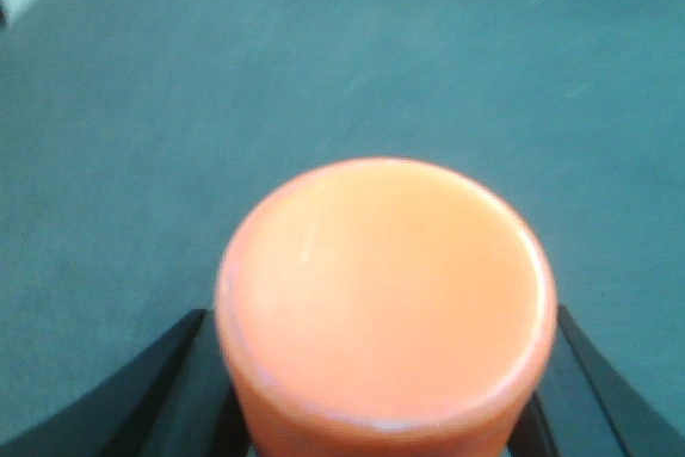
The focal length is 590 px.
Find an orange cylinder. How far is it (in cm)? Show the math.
Location: (386, 304)
Edges: (217, 323), (555, 323)
Size in the image = 555 − 217 = 338 px
Actual size ≈ 4.4 cm
Distance from the camera = focal length × actual size / size in the image = 590 × 4.4 / 338 = 7.7 cm
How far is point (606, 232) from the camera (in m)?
0.33
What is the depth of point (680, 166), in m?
0.37
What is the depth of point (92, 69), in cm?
42.0
